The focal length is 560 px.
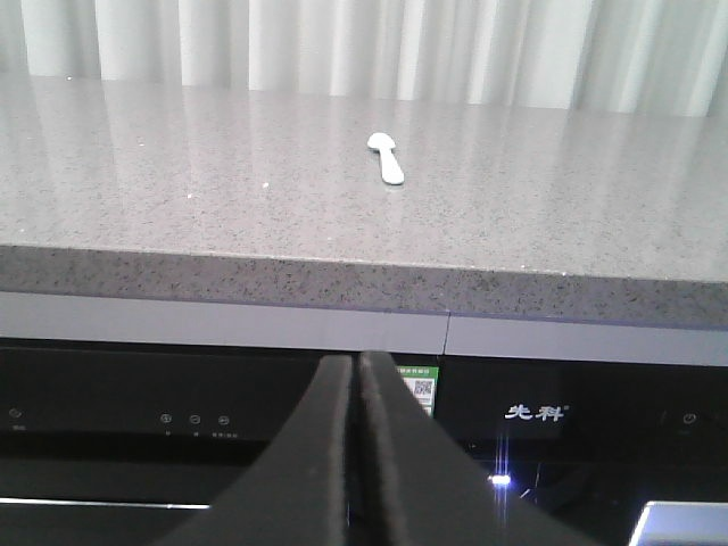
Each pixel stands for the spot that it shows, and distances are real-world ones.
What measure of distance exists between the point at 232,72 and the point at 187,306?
69.0 cm

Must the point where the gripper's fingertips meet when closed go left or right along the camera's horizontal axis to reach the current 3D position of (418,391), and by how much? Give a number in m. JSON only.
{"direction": "right", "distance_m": 0.059}

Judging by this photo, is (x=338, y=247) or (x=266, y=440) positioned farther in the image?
(x=266, y=440)

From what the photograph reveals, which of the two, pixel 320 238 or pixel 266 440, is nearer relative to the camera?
pixel 320 238

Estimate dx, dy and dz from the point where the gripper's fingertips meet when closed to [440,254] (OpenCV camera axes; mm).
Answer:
(71, -27, 316)

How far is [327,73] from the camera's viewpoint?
1.014m

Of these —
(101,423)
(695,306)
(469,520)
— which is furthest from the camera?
(101,423)

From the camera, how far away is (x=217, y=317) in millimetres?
444

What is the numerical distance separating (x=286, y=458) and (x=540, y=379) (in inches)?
17.39

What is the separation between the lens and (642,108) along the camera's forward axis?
1.025 meters

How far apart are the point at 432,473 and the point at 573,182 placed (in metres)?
0.603

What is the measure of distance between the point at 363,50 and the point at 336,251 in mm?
673

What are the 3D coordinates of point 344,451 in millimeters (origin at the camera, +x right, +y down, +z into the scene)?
(-1, 30, 85)

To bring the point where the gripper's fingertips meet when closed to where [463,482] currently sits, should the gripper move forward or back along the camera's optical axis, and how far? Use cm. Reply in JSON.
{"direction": "back", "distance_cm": 4.8}

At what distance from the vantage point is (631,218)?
52.8 centimetres

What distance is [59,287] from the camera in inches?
16.74

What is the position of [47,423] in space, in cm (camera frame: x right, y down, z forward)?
(-25.9, 14.9, 48.8)

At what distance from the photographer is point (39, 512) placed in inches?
20.27

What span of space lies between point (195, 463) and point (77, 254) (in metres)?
0.223

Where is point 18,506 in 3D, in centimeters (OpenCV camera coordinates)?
(-29.5, 22.9, 50.8)

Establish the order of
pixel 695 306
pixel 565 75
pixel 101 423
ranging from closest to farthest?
pixel 695 306
pixel 101 423
pixel 565 75

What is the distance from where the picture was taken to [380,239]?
455 millimetres

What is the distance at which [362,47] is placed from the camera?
994 mm

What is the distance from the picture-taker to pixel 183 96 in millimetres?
911

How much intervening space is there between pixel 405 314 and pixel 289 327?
0.093m

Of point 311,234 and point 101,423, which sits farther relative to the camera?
point 101,423

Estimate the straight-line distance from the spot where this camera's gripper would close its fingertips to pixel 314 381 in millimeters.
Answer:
20
